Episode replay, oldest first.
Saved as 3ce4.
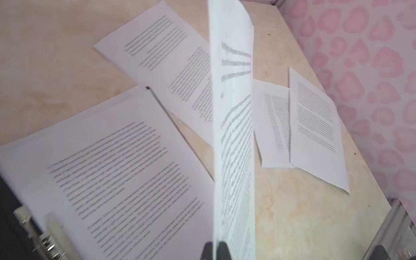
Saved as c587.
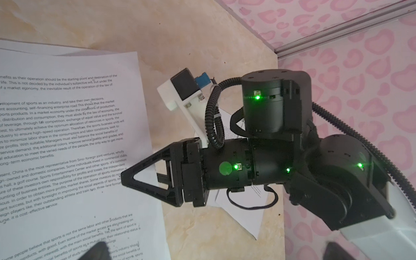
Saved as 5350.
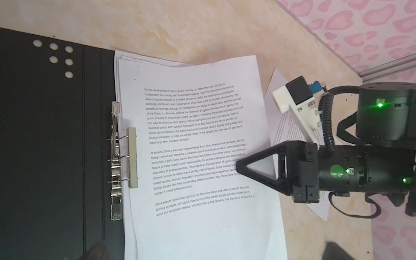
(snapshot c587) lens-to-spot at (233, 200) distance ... 53.7 centimetres
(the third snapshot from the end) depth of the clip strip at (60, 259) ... 24.5 centimetres
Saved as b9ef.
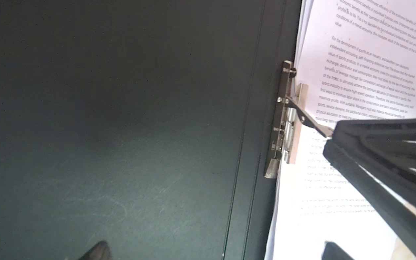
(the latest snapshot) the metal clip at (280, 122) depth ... 19.3 centimetres
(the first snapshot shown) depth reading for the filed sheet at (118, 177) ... 30.6 centimetres
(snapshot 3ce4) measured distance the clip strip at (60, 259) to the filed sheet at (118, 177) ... 10.1 centimetres
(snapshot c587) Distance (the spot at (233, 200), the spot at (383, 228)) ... 37.0 centimetres
